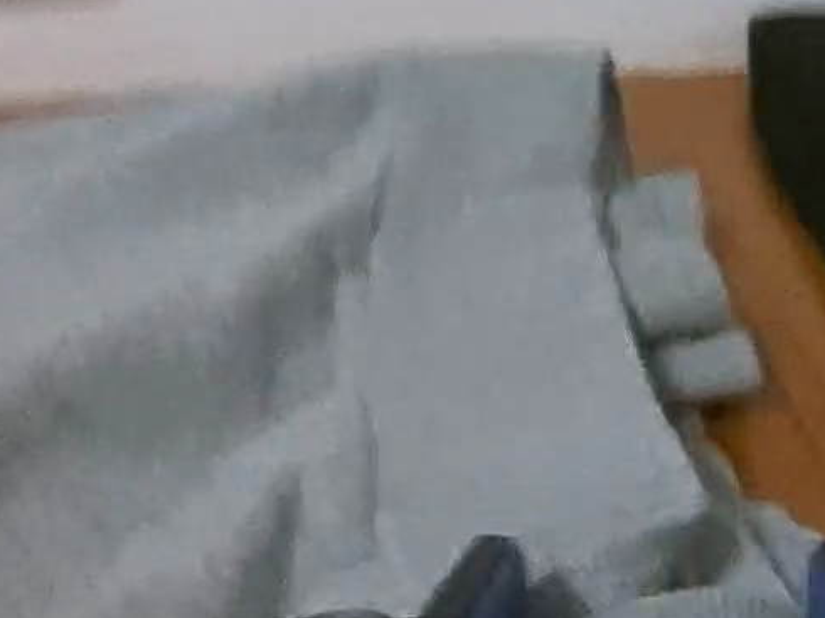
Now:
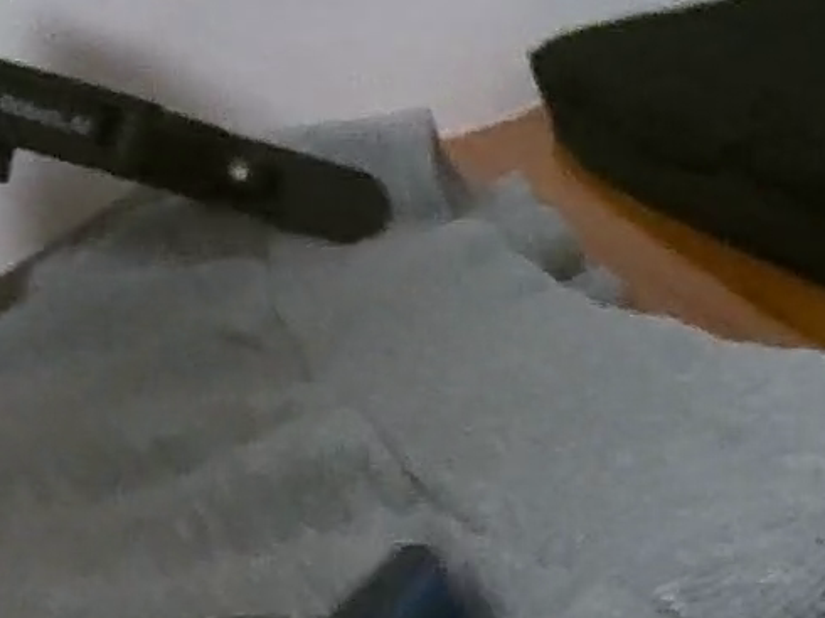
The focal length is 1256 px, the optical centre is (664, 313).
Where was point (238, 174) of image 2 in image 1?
moved
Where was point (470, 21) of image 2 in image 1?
out of view
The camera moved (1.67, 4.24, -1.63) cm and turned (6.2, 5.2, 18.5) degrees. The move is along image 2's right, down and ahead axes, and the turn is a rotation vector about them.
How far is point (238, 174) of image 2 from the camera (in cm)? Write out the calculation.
Same point in image 1: it moved, so can't triangulate
Depth by eye ≈ 26.0 cm
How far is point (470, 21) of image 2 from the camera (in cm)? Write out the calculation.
Same point in image 1: out of view, so can't triangulate
Depth by eye ≈ 48.3 cm
